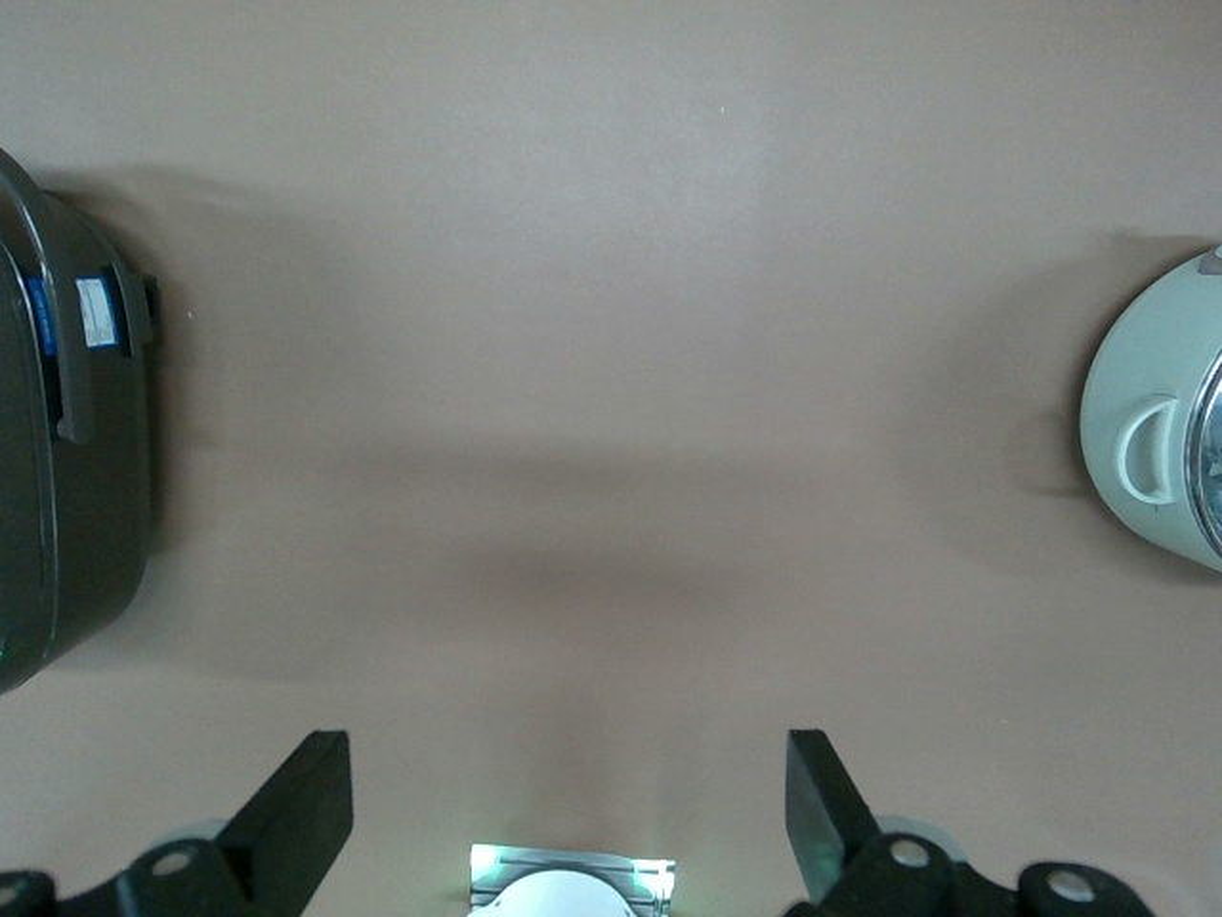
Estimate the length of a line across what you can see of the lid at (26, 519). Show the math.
True size ~ 24.3 cm
Endpoints: (26, 302), (26, 675)
Size in the image = 675 - 302 = 373 px
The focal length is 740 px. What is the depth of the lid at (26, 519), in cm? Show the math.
Distance from the camera = focal length * true size / size in the image = 740 * 24.3 / 373 = 48.2 cm
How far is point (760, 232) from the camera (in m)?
0.564
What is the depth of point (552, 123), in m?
0.546
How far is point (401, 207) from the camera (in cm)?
55.9
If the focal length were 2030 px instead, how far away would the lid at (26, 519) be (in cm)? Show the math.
Distance from the camera = focal length * true size / size in the image = 2030 * 24.3 / 373 = 132.2 cm
